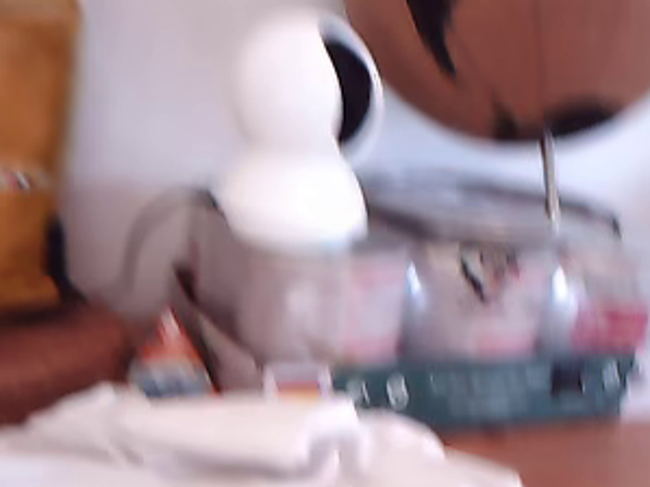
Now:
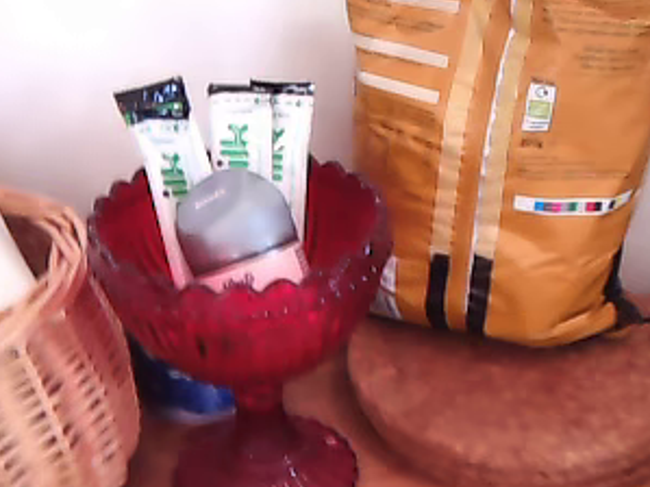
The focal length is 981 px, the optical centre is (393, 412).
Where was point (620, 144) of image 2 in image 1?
[35, 130]
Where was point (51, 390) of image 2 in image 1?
out of view
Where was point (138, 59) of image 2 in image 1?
out of view
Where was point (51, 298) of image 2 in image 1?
out of view
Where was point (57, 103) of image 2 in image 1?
out of view
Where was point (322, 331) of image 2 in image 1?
out of view
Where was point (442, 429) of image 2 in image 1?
out of view
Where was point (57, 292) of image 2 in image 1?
out of view
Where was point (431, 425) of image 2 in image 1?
out of view
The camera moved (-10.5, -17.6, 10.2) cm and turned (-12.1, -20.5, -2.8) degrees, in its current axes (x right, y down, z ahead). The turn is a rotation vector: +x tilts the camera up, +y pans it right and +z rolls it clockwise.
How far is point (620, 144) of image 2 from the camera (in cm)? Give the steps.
Match in image 1: (35, 130)
Lens distortion: small
Corrected for the turn = (35, 130) rotated by (12.1, 20.5, 2.8) degrees = (407, -97)
Disparity in y = -97 − 144 = -241 px
Pixels from centre = -97 − 412 = -509 px
Depth = (focal length × move down − pixels from centre × move ahead) ÷ disparity = (981 × (-17.6) − (-509) × 10.2) ÷ (-241) = (-17265.6 − (-5191.8)) ÷ (-241) = -12073.8 ÷ (-241) = 50.1 cm
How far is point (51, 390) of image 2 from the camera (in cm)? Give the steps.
Match in image 1: out of view, so can't triangulate
Depth ≈ 46.1 cm
